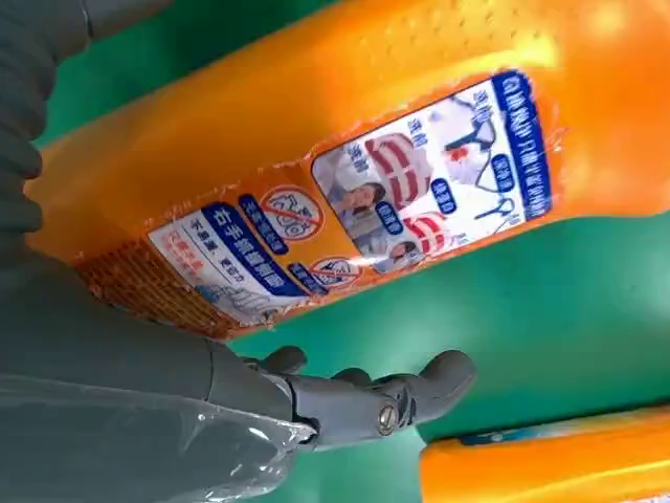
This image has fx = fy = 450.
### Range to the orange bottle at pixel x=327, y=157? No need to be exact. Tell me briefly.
Depth: 107 millimetres.

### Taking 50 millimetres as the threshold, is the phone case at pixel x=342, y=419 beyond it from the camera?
I can't spot any phone case.

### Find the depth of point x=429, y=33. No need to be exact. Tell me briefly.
About 96 millimetres from the camera.

